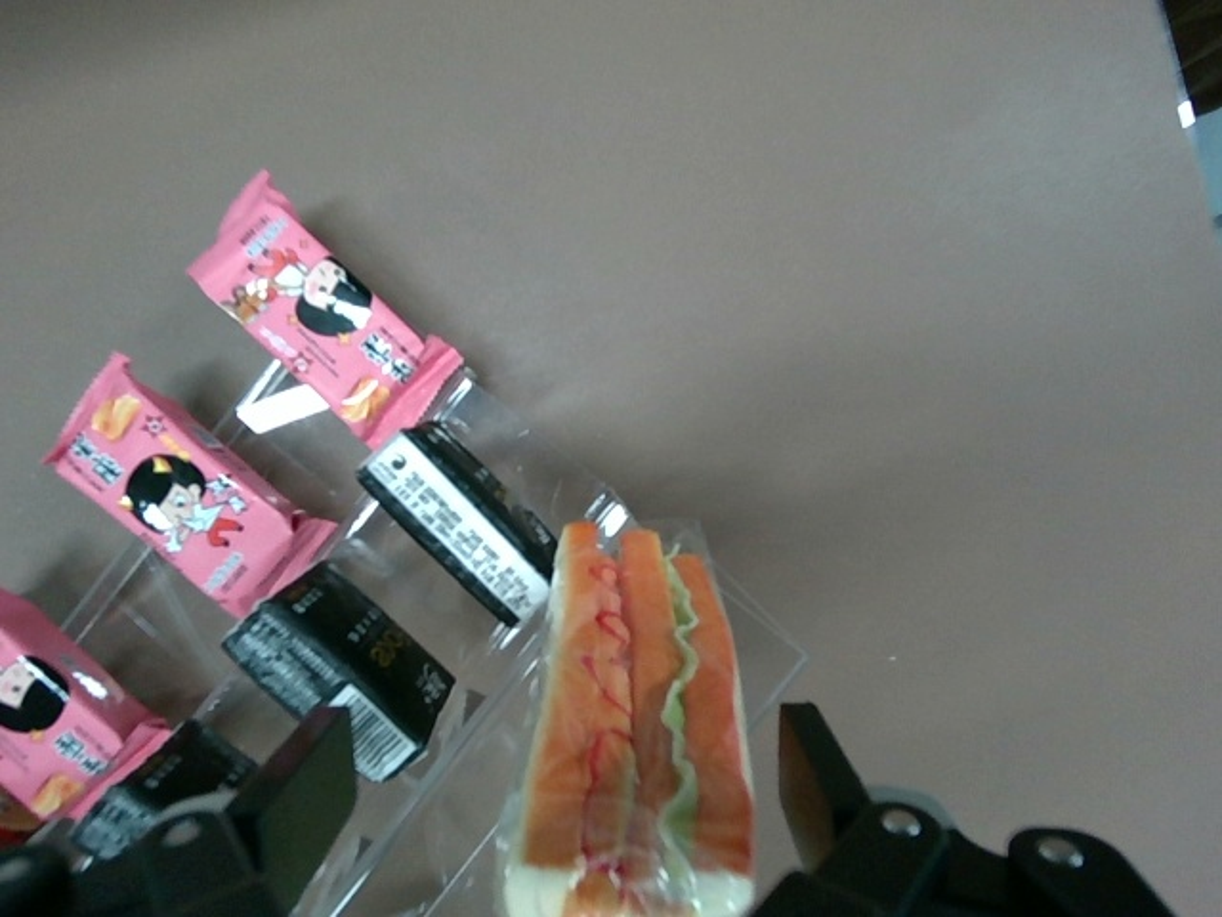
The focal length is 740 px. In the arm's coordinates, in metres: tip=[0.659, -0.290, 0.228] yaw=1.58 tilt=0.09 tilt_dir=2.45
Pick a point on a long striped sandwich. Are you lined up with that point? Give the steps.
Long striped sandwich: pixel (638, 807)
Going straight down, the gripper lands at: (574, 684)
Gap right in the image ≈ 0.013 m
Gap up in the image ≈ -0.017 m
Image right, in the arm's axes = (cos(yaw), sin(yaw)) = (cos(1.58), sin(1.58)) = (-0.009, 1.000)
Image up, in the arm's axes = (-sin(yaw), cos(yaw)) = (-1.000, -0.009)
Move = gap right · image right + gap up · image up = 0.013 · (-0.009, 1.000) + (-0.017) · (-1.000, -0.009) = (0.017, 0.013) m
Goal = tip + move = (0.659, -0.290) + (0.017, 0.013) = (0.676, -0.277) m
Distance to move = √(0.017² + 0.013²) = 0.021 m
Lined up (within 0.02 m)? 0.021 ≥ 0.02, so no
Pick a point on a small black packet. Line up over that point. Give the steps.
Small black packet: pixel (316, 644)
Going straight down, the gripper lands at: (574, 684)
Gap right in the image ≈ -0.086 m
Gap up in the image ≈ -0.011 m, after correcting for the viewing angle (in raw pixels, the point is above the landing spot)
Image right, in the arm's axes = (cos(yaw), sin(yaw)) = (cos(1.58), sin(1.58)) = (-0.009, 1.000)
Image up, in the arm's axes = (-sin(yaw), cos(yaw)) = (-1.000, -0.009)
Move = gap right · image right + gap up · image up = -0.086 · (-0.009, 1.000) + (-0.011) · (-1.000, -0.009) = (0.012, -0.086) m
Goal = tip + move = (0.659, -0.290) + (0.012, -0.086) = (0.671, -0.376) m
Distance to move = √(0.012² + (-0.086)²) = 0.087 m
Already lined up (within 0.02 m)? 0.087 ≥ 0.02, so no
